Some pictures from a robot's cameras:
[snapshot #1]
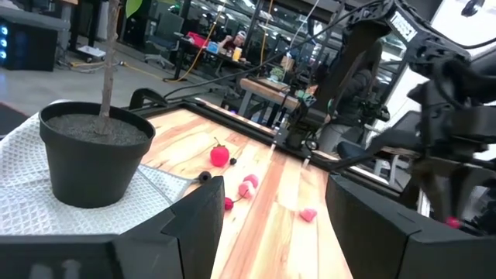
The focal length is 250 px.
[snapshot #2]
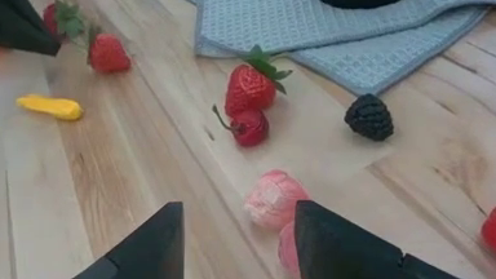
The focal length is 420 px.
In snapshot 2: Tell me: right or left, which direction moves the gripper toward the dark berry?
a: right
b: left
a
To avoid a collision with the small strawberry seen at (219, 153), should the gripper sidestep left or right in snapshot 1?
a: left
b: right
b
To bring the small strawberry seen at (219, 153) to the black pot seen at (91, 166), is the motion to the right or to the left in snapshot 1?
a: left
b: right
a
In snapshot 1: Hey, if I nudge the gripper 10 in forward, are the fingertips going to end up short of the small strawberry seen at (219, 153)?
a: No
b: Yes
b
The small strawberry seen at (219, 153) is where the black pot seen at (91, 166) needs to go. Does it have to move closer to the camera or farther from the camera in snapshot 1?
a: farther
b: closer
a
